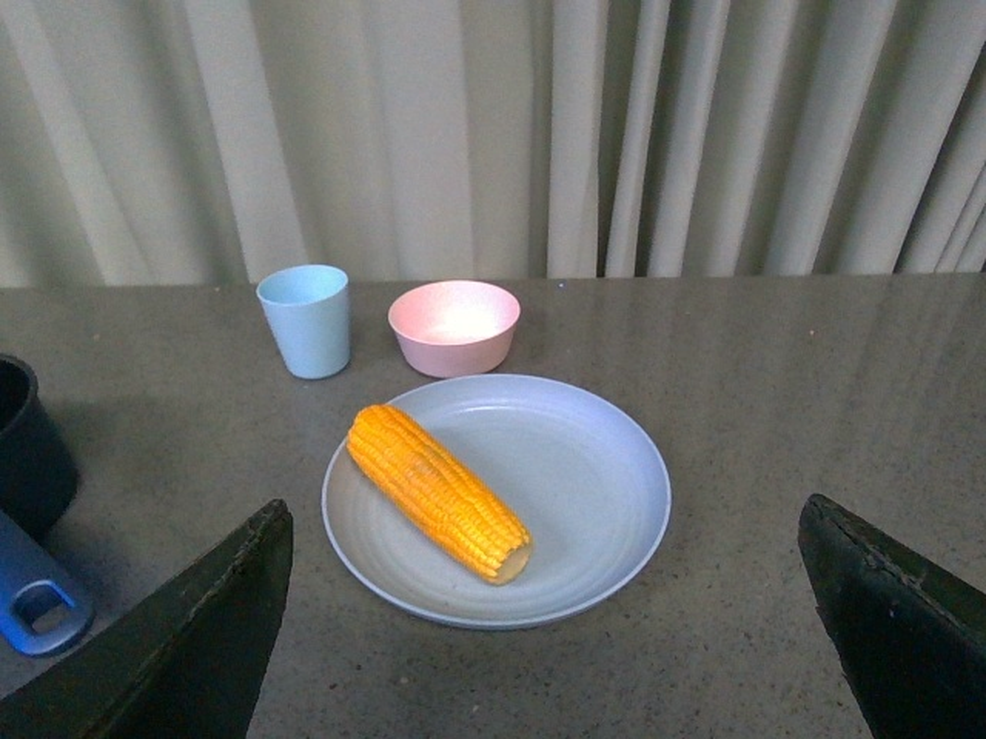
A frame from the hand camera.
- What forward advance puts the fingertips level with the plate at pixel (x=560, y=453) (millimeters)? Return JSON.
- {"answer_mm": 291}
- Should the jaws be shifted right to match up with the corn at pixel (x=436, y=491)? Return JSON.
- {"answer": false}
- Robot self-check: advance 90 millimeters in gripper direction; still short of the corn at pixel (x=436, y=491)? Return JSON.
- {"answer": true}
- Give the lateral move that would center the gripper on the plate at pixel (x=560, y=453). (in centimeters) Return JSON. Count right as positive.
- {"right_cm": 4.0}
